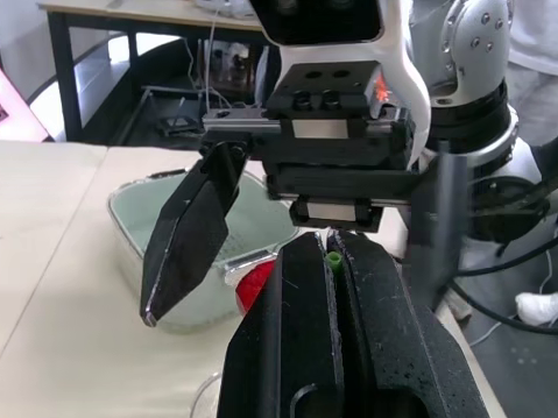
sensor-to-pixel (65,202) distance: 52.4 cm
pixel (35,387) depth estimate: 33.0 cm
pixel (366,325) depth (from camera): 6.4 cm
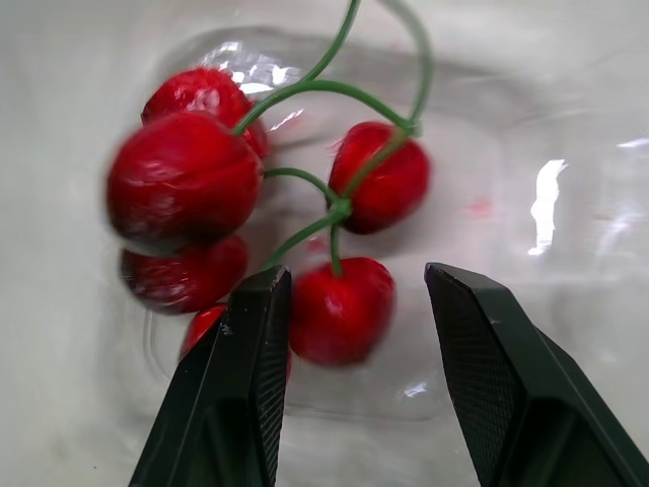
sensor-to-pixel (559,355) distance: 6.4 cm
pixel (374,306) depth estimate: 9.6 cm
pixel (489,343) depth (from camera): 6.8 cm
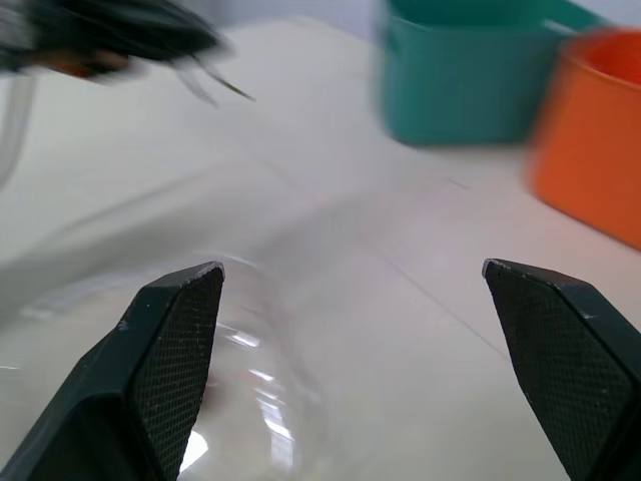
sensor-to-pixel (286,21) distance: 77.8 cm
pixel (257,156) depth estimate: 45.9 cm
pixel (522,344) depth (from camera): 8.3 cm
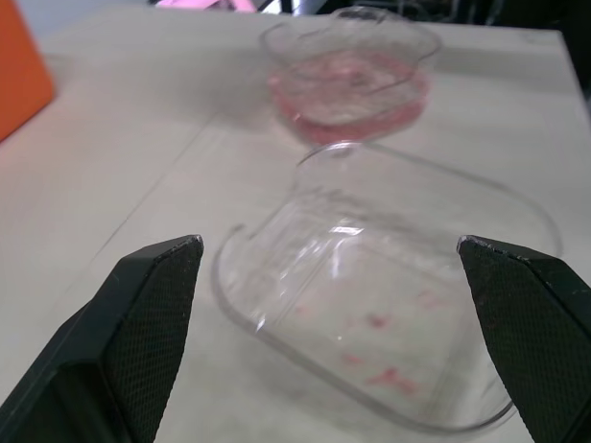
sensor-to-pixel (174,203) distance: 32.3 cm
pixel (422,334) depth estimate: 23.5 cm
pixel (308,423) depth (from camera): 20.0 cm
